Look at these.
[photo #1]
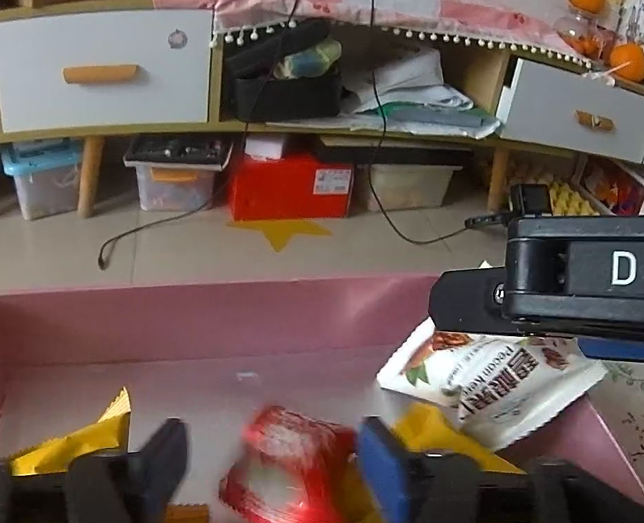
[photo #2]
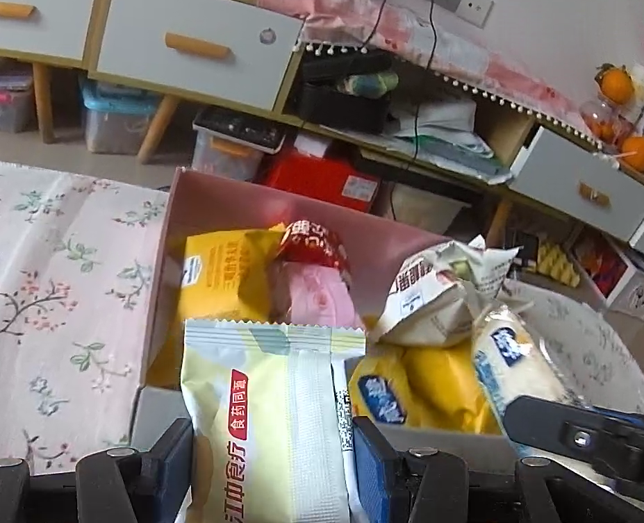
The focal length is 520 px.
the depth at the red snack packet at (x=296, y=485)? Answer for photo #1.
12.4 cm
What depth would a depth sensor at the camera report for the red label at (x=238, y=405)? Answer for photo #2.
13.9 cm
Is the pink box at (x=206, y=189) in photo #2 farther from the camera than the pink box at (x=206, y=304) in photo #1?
yep
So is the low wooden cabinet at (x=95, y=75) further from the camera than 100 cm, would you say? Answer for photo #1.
nope
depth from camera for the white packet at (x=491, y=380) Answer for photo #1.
19.7 cm
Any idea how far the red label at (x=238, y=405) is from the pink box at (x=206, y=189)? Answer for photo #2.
24.3 cm
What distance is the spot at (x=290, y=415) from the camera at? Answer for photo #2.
13.9 cm
